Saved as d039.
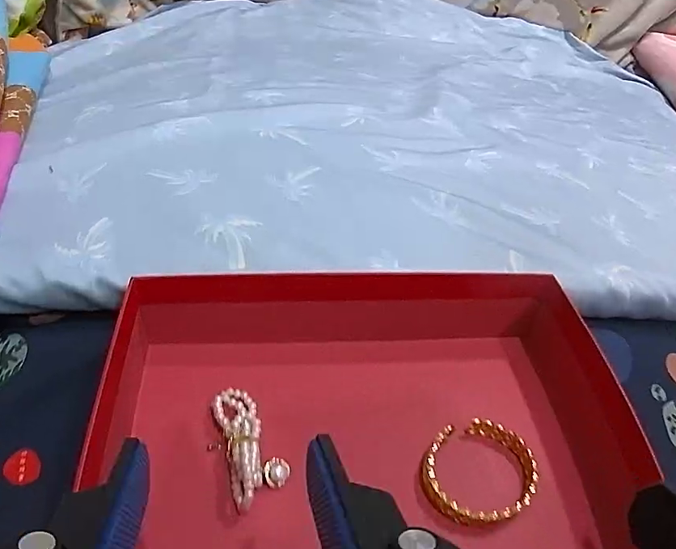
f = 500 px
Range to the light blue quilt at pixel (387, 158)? approximately 39.9 centimetres
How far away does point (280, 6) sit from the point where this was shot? approximately 85.6 centimetres
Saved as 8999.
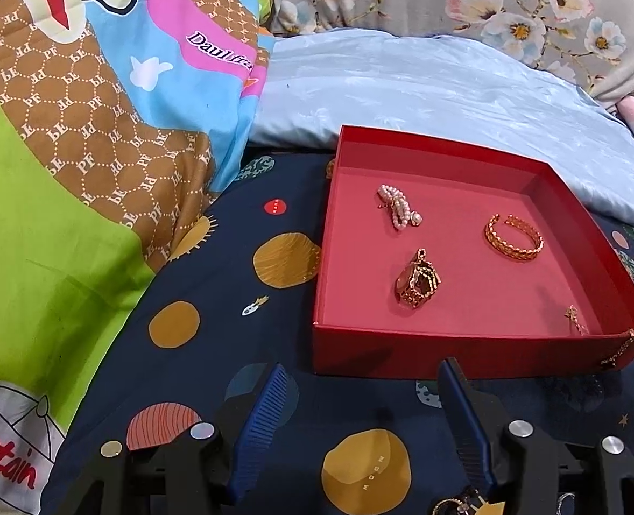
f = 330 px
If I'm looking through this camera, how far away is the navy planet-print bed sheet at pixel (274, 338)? approximately 19.4 centimetres
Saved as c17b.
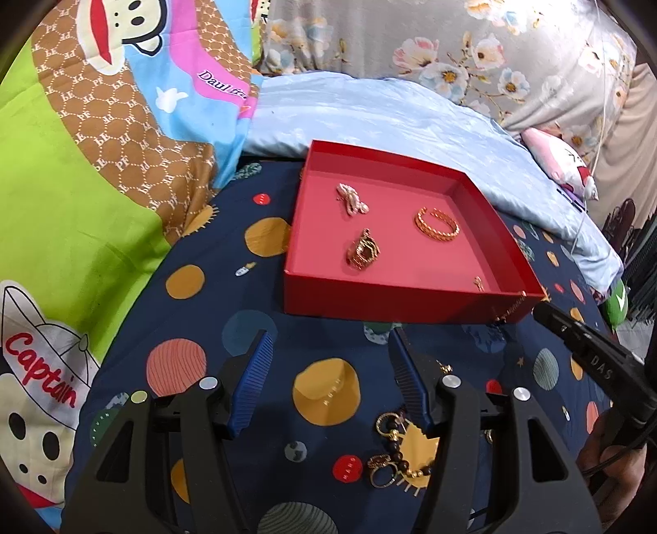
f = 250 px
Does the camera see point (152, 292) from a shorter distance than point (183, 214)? yes
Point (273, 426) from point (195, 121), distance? approximately 36.5 centimetres
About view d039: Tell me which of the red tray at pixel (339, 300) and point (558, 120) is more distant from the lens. point (558, 120)
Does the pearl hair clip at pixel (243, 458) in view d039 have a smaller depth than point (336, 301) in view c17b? no
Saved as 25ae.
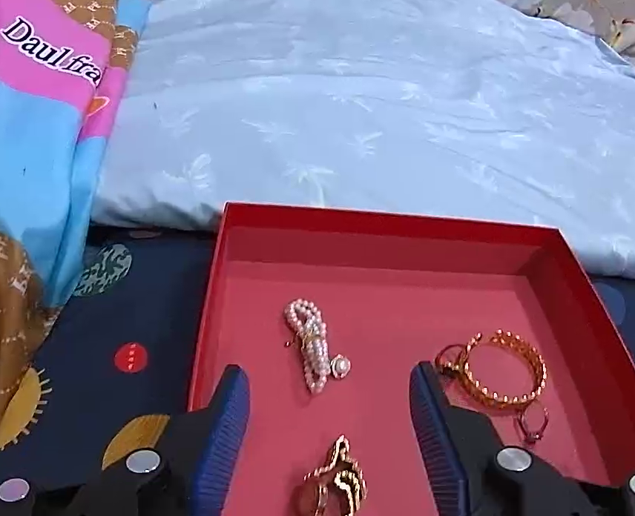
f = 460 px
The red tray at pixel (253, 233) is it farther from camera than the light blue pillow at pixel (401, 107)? no
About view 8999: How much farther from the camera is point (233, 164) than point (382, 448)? approximately 19.9 centimetres
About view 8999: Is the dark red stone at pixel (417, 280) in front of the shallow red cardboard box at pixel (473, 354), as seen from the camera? no
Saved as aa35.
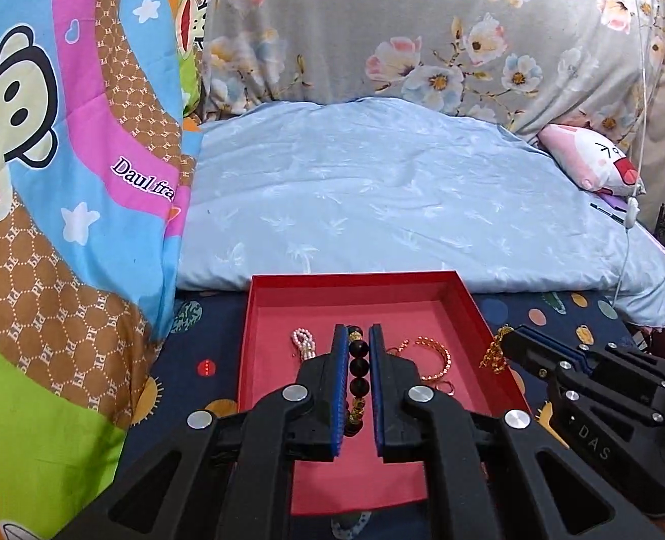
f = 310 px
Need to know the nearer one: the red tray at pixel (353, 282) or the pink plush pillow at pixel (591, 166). the red tray
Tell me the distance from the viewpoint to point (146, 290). approximately 29.8 centimetres
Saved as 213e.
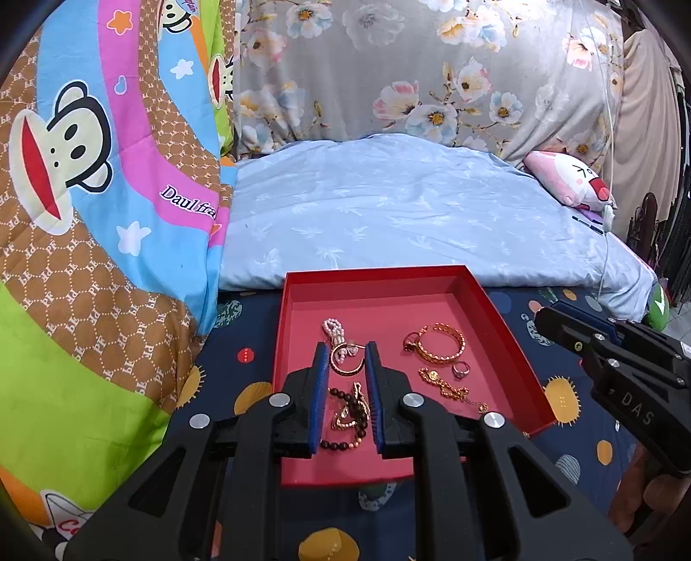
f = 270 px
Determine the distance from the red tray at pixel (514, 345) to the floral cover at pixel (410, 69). approximately 98.6 centimetres
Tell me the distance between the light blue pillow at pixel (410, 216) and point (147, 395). approximately 49.6 centimetres
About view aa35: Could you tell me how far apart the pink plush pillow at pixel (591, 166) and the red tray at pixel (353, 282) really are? approximately 95.0 centimetres
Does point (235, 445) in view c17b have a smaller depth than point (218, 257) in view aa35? yes
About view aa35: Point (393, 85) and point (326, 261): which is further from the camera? point (393, 85)
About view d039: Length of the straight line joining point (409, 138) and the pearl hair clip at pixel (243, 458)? approximately 32.8 centimetres
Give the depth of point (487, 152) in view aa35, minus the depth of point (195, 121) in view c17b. 55.2 centimetres
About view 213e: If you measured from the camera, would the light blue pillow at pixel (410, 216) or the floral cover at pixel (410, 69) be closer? the light blue pillow
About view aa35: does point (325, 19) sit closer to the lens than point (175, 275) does no
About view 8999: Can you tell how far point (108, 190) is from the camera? approximately 21.9 centimetres
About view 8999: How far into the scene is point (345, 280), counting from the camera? approximately 22.8 centimetres
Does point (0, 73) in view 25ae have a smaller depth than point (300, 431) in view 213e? no
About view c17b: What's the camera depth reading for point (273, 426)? approximately 13.2 centimetres
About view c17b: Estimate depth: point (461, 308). approximately 18.2 centimetres
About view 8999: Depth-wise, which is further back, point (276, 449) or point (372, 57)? point (372, 57)
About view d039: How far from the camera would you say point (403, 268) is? approximately 29.4 centimetres
